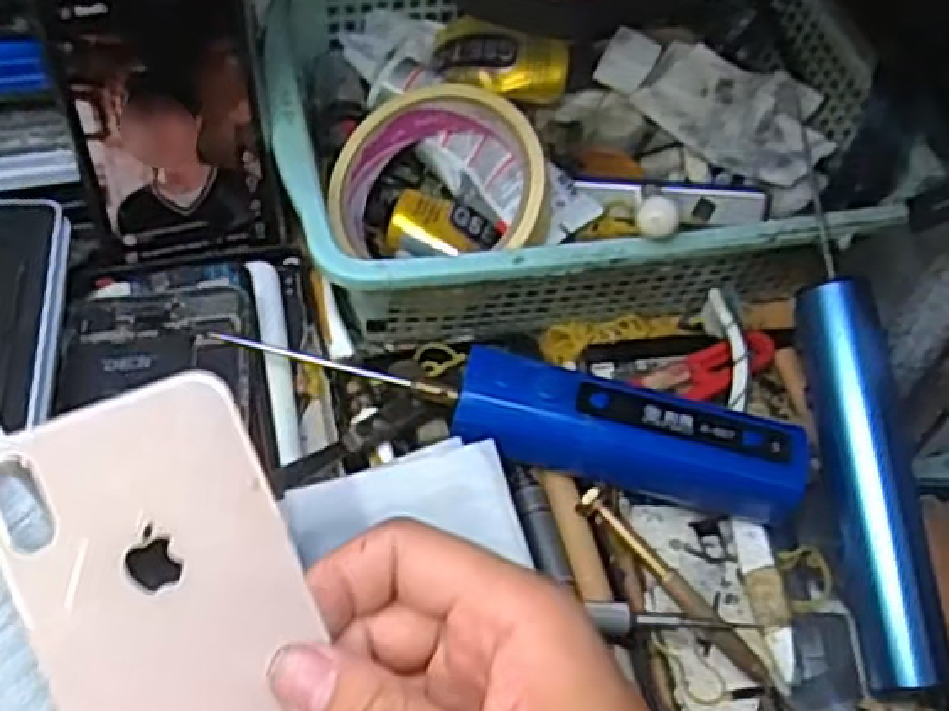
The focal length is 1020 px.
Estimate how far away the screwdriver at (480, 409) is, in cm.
38.5
